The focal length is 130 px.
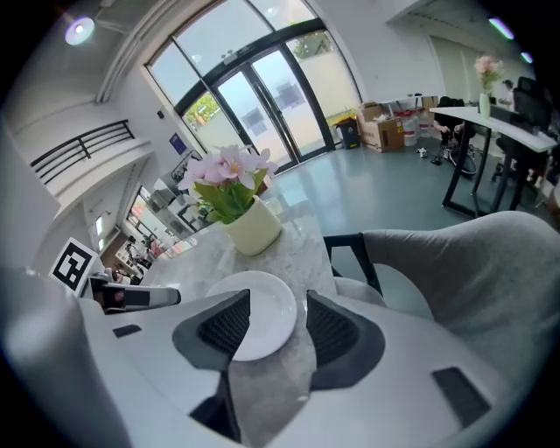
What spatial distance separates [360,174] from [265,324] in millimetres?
1921

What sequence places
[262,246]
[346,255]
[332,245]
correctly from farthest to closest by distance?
1. [346,255]
2. [332,245]
3. [262,246]

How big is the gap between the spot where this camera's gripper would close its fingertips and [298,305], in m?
0.065

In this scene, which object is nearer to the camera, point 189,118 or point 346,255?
point 346,255

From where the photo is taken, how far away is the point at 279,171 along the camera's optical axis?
2.926 metres

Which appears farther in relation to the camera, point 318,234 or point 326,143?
point 326,143

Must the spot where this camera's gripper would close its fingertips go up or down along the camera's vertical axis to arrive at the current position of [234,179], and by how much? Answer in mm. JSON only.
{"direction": "up", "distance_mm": 126}

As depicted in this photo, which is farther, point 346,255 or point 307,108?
point 307,108

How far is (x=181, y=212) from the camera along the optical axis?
215.5 centimetres

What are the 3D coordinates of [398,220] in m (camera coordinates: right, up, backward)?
(0.969, 0.058, -0.860)

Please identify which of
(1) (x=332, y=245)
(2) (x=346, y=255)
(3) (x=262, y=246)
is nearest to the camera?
(3) (x=262, y=246)

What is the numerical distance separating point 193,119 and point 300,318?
12.244 ft

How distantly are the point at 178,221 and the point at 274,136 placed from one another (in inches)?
128.31

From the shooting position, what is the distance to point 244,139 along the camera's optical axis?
247.1 centimetres

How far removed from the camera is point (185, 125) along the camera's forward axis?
212.3cm

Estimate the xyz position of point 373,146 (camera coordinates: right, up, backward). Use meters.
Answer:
(1.584, 1.377, -1.746)

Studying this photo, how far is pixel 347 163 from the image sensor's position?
73.21 inches

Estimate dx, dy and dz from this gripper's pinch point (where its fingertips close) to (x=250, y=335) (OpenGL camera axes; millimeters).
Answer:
(-29, -83, -31)

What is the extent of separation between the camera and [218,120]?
219.5 centimetres

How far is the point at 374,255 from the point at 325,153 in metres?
2.932

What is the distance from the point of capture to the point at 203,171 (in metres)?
0.177

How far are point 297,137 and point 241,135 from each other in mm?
1182

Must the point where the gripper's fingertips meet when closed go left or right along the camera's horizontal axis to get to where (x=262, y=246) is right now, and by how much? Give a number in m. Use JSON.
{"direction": "left", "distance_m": 0.025}

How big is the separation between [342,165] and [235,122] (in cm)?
228.0

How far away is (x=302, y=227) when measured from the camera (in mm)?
242

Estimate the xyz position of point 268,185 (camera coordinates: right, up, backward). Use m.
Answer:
(-0.234, 0.902, -2.691)

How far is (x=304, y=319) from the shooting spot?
5.17 inches
